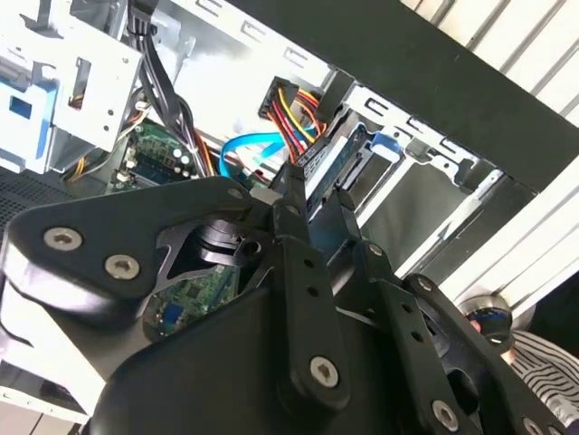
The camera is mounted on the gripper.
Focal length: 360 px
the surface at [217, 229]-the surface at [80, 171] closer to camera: The surface at [217, 229].
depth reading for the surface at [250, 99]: 34.8 cm.
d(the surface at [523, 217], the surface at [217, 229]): 41.7 cm.
